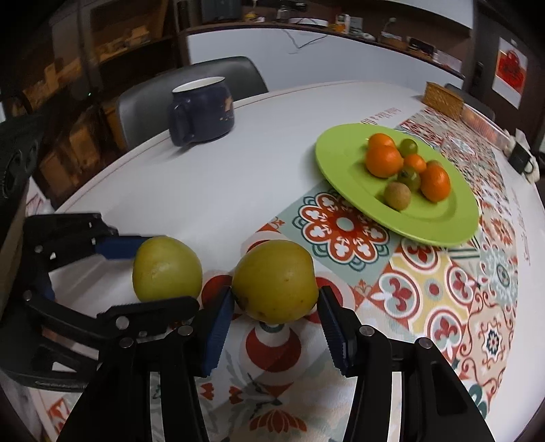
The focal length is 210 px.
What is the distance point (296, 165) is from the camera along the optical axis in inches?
8.91

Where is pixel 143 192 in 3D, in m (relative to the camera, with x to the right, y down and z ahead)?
(-0.156, -0.049, 0.210)

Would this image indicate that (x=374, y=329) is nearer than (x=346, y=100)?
Yes

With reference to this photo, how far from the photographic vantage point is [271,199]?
0.19 metres

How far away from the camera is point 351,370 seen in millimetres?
61

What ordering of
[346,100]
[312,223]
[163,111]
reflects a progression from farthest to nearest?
[346,100] → [163,111] → [312,223]

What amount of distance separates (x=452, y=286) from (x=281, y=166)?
0.21 meters

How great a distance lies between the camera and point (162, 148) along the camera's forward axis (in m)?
0.27

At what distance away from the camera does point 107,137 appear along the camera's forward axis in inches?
28.90

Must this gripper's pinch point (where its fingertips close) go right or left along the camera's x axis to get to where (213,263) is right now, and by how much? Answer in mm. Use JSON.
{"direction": "left", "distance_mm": 48}

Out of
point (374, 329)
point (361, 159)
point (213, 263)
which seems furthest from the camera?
point (361, 159)

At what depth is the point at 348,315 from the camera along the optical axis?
0.09 meters

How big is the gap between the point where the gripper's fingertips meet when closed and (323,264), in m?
0.04

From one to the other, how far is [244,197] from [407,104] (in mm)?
626

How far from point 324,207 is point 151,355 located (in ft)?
0.56

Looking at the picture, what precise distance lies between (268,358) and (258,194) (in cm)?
14.3

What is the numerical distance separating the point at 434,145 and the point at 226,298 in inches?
16.90

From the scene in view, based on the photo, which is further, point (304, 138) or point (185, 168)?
point (304, 138)

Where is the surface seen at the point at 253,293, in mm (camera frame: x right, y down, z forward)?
(-11, 29, 100)

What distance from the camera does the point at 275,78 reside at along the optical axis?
0.90 metres

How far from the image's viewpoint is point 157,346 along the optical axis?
6.8 centimetres

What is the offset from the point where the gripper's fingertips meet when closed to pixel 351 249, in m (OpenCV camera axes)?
(0.059, -0.025, 0.030)

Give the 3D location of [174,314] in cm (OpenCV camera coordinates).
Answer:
(-5.6, 4.5, 10.2)

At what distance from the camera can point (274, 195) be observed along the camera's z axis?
0.20 meters

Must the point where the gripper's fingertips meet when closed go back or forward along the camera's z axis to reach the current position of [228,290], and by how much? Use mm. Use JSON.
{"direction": "back", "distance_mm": 18}

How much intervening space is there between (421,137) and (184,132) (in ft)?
1.35

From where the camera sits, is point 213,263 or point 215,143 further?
point 215,143
